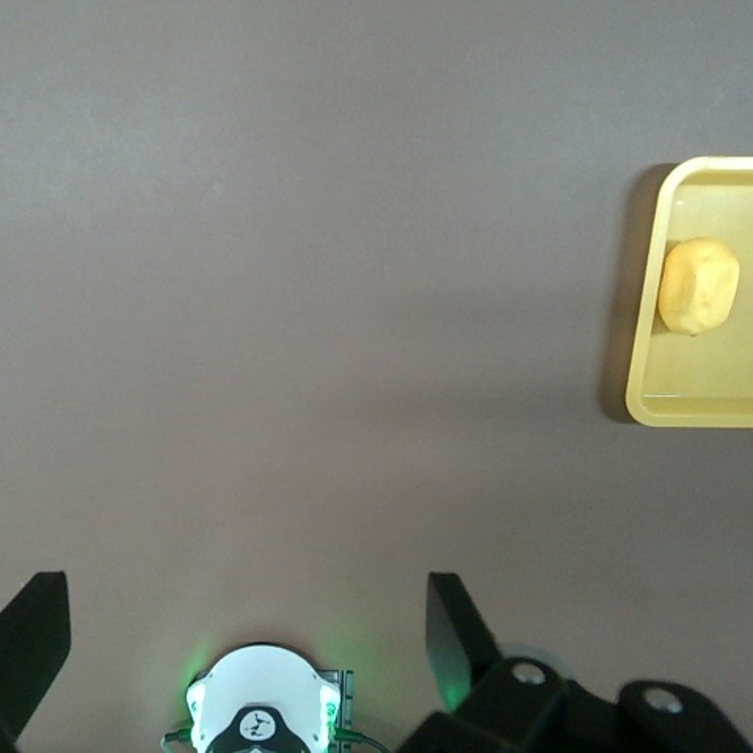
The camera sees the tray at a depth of 24.2 inches.
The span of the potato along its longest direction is 3.6 inches.
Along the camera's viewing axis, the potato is 22.2 inches out.
